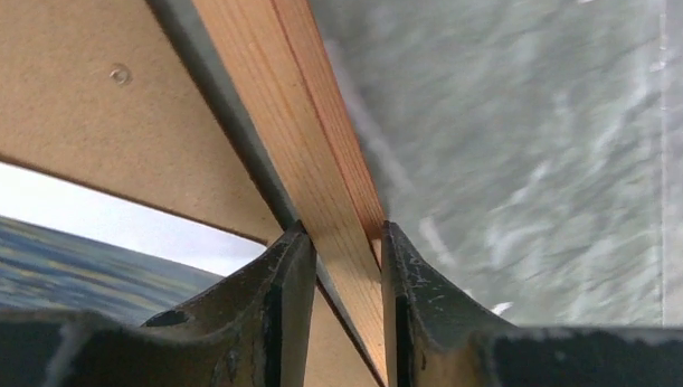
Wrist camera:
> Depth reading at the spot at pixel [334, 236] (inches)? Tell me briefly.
5.6 in, roughly.
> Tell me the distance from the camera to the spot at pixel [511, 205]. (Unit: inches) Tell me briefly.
The depth is 6.3 in.
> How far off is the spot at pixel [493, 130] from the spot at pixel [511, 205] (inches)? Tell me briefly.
They're about 1.3 in apart.
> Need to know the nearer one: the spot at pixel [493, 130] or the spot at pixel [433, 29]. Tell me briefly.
The spot at pixel [433, 29] is the nearer one.
